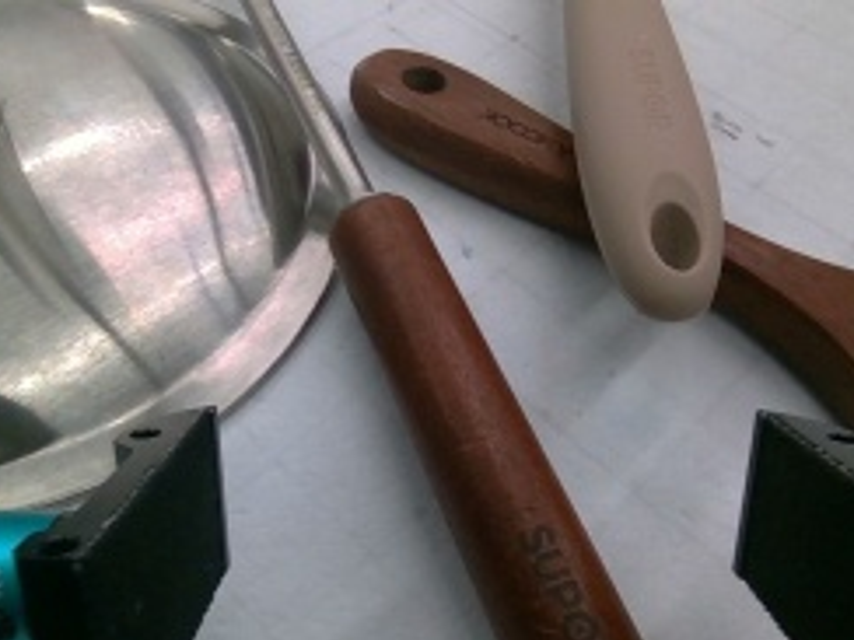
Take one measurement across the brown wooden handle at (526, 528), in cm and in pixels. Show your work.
Actual size ≈ 1.7 cm
Edges: (466, 559), (569, 507)
Size in the image = √((569 − 466)² + (559 − 507)²) = 115 px
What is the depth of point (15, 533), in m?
0.071
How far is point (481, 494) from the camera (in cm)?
11.1
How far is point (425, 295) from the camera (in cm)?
12.5
